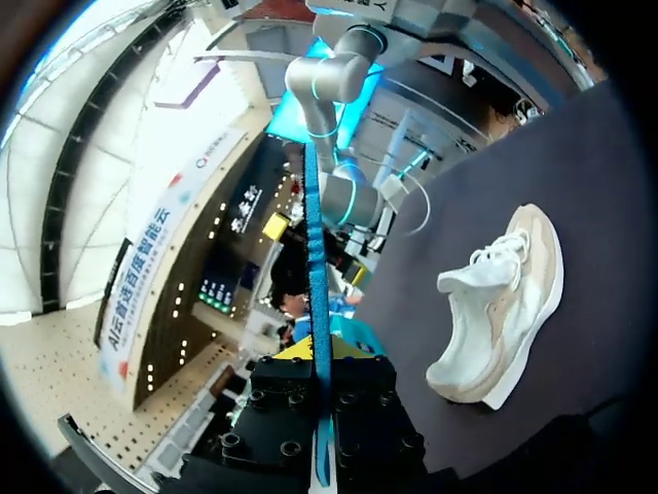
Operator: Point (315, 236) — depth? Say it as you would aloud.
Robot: nine centimetres
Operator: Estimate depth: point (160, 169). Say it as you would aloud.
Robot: four hundred forty-eight centimetres
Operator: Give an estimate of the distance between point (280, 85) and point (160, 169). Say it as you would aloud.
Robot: four hundred twenty-two centimetres
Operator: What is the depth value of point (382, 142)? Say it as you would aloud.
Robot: three hundred ninety-five centimetres
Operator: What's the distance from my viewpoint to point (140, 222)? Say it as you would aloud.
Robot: four hundred sixty-seven centimetres
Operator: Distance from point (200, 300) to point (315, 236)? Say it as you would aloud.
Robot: eight hundred centimetres
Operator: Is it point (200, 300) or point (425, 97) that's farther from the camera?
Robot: point (200, 300)
